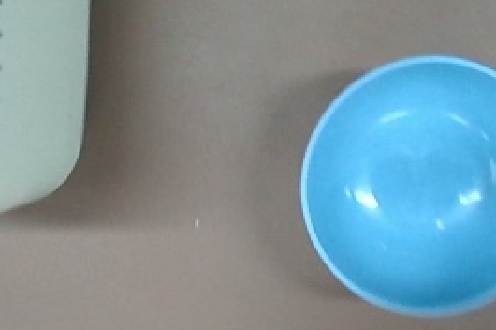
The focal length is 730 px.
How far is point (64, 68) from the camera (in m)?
0.363
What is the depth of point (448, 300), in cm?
39.9
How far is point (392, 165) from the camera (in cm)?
41.0
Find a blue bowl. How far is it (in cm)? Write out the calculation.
Pixel: (431, 175)
Edges: (432, 57), (432, 315)
Size in the image = 315 − 57 = 258 px
Actual size ≈ 13.7 cm
Distance = focal length × actual size / size in the image = 730 × 13.7 / 258 = 38.8 cm
